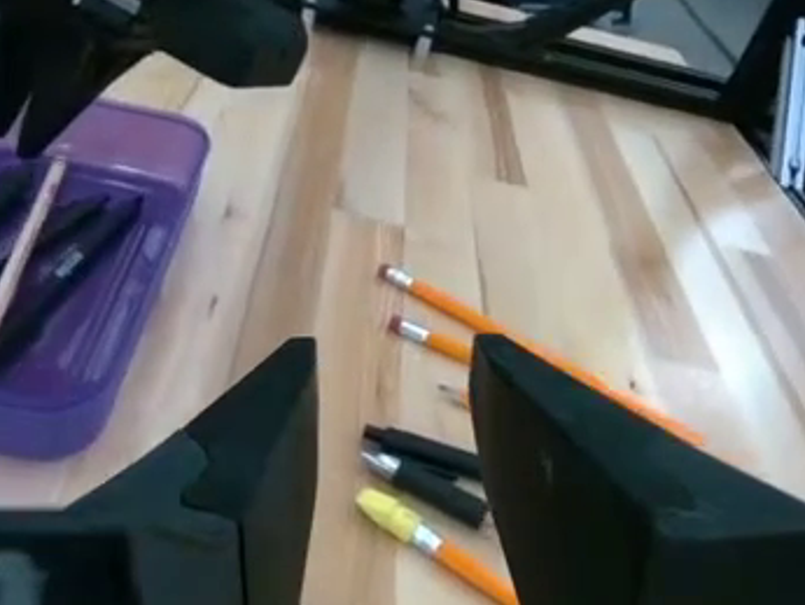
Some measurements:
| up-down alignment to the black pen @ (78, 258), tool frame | down 2.8 inches |
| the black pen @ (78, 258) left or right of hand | left |
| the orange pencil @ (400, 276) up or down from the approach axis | down |
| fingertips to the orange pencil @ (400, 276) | 11.7 inches |
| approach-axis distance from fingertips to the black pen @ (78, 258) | 9.0 inches |
